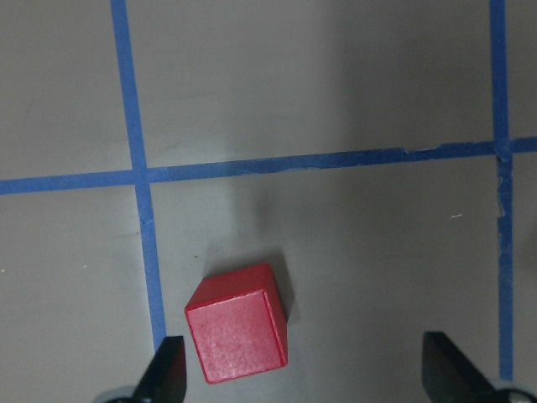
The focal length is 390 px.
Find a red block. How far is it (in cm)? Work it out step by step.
Position in the image: (233, 312)
Opposite edges: (223, 273), (250, 374)
Size in pixels = √((250 − 223)² + (374 − 273)²) = 105 px
Actual size ≈ 6.5 cm
Depth = focal length × actual size / size in pixels = 390 × 6.5 / 105 = 24.1 cm
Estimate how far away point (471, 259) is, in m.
0.259
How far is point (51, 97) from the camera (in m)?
0.253
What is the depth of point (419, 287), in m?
0.263
